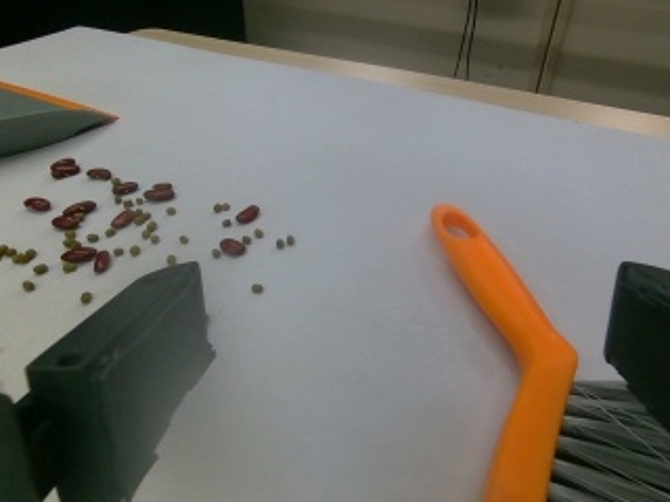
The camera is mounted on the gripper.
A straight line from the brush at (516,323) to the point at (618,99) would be 139cm long.
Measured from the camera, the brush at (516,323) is 18cm away.
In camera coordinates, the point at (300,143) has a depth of 33cm.
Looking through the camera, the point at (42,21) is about 99cm away.
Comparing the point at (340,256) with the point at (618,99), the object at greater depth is the point at (618,99).
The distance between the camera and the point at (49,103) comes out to 39cm.
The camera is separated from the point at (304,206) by 27cm.
